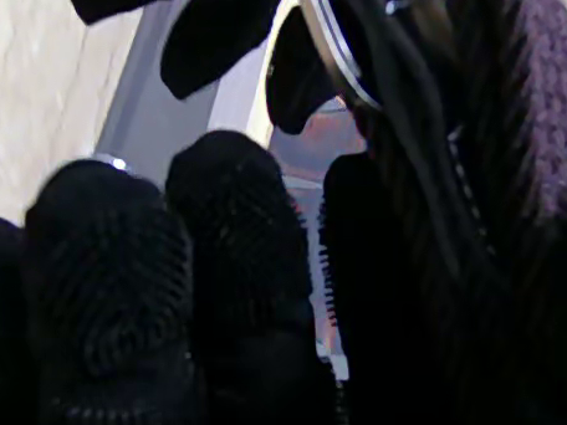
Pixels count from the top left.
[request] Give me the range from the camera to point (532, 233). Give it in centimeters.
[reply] 8.8 centimeters.
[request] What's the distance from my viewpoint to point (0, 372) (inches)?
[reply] 3.6 inches.
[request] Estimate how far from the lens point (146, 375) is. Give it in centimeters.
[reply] 8.1 centimeters.
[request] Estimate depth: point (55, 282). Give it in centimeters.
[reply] 8.1 centimeters.
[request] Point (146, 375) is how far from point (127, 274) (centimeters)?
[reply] 1.3 centimeters.
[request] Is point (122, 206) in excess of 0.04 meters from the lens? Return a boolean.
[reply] True
